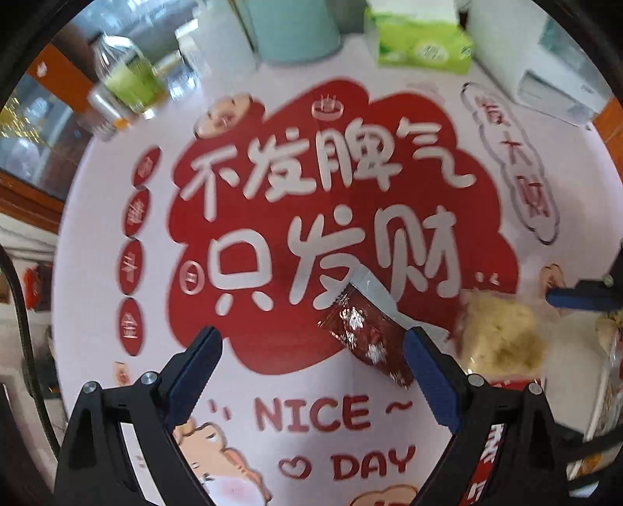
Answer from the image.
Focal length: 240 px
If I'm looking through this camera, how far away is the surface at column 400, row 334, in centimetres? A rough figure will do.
Looks like 15 cm.
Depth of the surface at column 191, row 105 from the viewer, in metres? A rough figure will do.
That's 0.25 m.
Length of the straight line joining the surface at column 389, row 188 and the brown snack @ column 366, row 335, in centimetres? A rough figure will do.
12 cm or so.
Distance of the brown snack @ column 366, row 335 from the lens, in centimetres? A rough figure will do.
That's 16 cm.
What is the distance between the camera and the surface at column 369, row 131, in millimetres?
Estimated at 195 mm.
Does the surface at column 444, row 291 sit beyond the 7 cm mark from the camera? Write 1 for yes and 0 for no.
1
